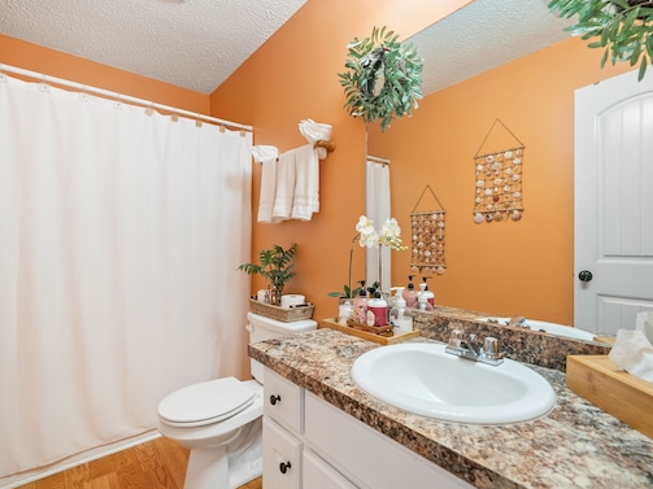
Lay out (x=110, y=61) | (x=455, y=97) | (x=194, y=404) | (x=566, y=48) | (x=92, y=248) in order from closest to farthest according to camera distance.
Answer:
(x=566, y=48) → (x=455, y=97) → (x=194, y=404) → (x=92, y=248) → (x=110, y=61)

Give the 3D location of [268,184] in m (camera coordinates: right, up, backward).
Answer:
(-0.33, 0.34, -1.87)

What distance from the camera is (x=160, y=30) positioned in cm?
193

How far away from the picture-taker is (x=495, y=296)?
3.30ft

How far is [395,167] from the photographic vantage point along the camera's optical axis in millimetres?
1294

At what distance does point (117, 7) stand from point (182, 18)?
1.03ft

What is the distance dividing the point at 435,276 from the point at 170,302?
1.58 meters

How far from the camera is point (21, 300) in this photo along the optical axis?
1591 millimetres

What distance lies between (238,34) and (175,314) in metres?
1.74

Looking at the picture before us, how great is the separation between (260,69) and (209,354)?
1.88m

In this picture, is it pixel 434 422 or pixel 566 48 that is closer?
pixel 434 422

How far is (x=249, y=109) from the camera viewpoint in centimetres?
227

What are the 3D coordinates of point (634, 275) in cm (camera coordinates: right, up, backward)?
(74, -7, -77)

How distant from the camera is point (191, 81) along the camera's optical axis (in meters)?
2.53

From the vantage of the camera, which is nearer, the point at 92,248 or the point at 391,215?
the point at 391,215

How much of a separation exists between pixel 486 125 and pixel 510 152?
0.40 feet

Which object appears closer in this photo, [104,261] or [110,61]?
[104,261]

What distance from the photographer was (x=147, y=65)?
7.55 ft

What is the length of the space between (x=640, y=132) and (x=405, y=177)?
2.18ft

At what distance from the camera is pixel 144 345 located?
191cm

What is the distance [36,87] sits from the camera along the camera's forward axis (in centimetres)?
162

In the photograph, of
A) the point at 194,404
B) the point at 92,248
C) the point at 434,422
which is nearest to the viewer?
the point at 434,422

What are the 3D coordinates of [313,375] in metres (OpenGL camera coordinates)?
(-0.03, -0.33, -0.82)
